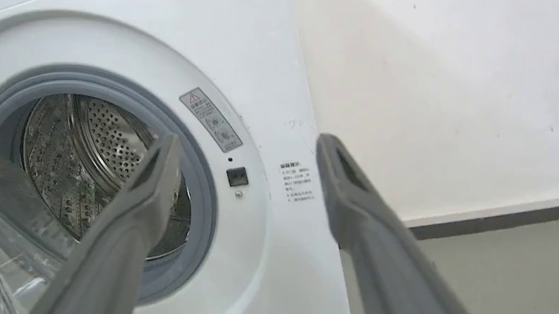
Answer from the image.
The spot at pixel (358, 79) lies at roughly 843 mm from the camera.
The depth of the spot at pixel (437, 217) is 969 mm.
The camera's distance to the spot at pixel (128, 17) comes out to 332 mm.
From the viewpoint of this photo, the spot at pixel (395, 186) is 945 mm away.
The estimated distance from the spot at pixel (437, 217) to the spot at pixel (128, 17) is 904 mm.
In this photo, of the spot at pixel (411, 75) and the spot at pixel (316, 232), the one closer to the camera is the spot at pixel (316, 232).
From the lens, the spot at pixel (157, 65) is about 361 mm away.
The estimated distance from the spot at pixel (395, 186) to the spot at pixel (358, 79) is 302 mm.
